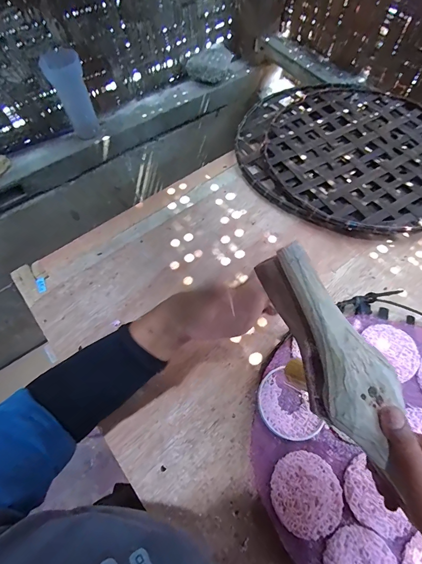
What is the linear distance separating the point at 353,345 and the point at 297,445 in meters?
0.196

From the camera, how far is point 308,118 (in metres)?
0.621

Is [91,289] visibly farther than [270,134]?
No

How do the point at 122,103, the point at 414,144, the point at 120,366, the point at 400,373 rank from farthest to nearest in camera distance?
the point at 122,103 > the point at 414,144 > the point at 400,373 > the point at 120,366

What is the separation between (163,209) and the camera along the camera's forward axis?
54.6 centimetres

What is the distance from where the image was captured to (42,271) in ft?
1.608

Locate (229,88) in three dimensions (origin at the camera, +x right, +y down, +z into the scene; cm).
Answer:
(5.0, -51.5, 81.8)

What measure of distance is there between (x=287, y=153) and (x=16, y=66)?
555 mm

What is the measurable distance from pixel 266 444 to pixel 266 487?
44 mm

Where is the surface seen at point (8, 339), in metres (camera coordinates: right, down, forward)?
(-0.675, 0.193, 1.022)

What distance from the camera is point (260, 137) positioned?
604 mm

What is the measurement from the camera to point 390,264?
0.502 metres

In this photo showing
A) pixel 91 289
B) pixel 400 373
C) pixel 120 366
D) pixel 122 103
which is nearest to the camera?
pixel 120 366

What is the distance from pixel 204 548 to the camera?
1.122 feet

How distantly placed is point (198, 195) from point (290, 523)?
0.495 meters

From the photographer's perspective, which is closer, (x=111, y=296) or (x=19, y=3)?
(x=111, y=296)

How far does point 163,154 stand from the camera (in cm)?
86.1

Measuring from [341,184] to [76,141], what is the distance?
0.607m

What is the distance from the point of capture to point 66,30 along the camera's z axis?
0.602 metres

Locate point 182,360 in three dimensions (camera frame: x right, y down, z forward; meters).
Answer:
(-0.041, 0.112, 0.437)

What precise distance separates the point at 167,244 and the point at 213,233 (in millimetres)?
81

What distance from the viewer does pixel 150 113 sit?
75.4cm

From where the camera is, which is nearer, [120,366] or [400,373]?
[120,366]
